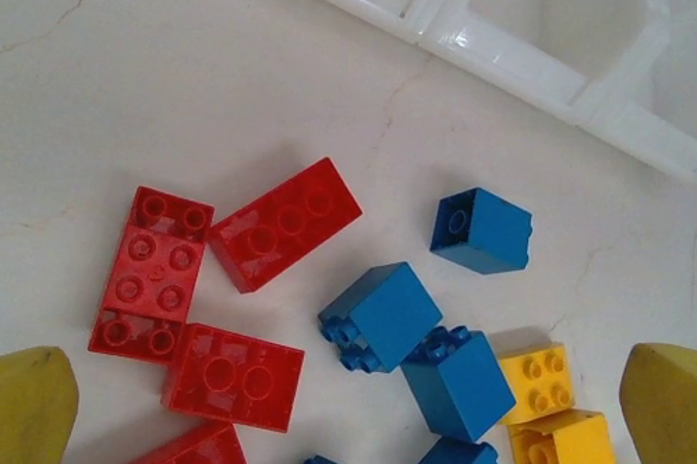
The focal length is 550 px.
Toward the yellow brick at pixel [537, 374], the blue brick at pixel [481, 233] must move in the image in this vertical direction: down.
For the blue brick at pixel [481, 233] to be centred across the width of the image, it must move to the left.
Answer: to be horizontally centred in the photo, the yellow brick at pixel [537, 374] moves left.
